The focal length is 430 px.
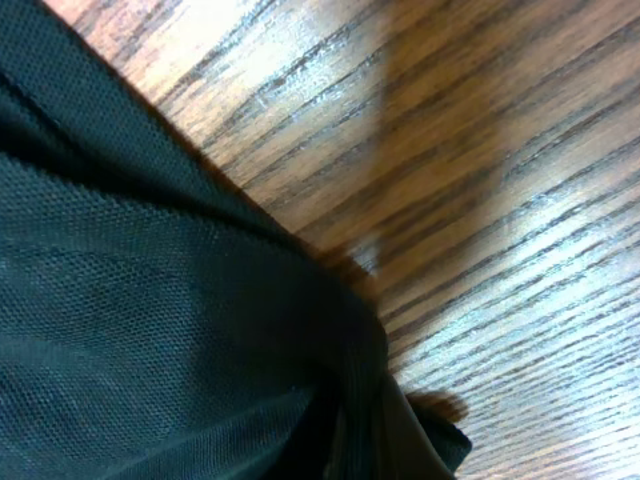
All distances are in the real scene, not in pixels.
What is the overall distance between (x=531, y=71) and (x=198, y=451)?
0.109 meters

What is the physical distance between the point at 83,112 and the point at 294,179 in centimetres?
3.7

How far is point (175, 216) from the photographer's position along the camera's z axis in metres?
0.078

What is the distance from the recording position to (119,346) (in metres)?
0.092

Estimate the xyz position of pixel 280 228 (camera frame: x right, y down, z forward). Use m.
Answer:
(-0.007, -0.002, 0.082)

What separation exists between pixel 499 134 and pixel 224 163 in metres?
0.047

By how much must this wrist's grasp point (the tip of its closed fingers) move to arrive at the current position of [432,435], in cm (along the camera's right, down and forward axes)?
(1.8, 1.1, 0.4)

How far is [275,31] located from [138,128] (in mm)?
29

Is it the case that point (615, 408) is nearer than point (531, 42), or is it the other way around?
point (531, 42)

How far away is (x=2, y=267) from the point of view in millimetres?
85

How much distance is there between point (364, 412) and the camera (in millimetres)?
81

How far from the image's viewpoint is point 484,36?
6.1cm

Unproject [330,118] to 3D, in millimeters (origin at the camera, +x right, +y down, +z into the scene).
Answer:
(2, -20, 70)

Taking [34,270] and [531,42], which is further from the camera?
[34,270]

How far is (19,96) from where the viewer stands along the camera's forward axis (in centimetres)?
7.6

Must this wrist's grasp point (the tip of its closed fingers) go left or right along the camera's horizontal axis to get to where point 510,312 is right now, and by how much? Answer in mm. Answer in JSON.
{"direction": "right", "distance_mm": 30}

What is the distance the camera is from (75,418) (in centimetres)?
10.2

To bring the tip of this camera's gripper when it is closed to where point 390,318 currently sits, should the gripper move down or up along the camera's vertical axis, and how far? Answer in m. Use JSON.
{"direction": "up", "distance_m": 0.018}

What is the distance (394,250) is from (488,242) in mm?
17

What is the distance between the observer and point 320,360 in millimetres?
92

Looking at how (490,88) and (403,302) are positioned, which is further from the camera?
(403,302)

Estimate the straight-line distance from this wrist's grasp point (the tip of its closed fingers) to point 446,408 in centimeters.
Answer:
2.3

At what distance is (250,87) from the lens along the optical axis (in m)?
0.070

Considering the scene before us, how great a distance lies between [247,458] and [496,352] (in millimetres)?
64

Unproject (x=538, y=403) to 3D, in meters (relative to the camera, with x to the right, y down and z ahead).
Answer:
(0.050, 0.037, 0.094)
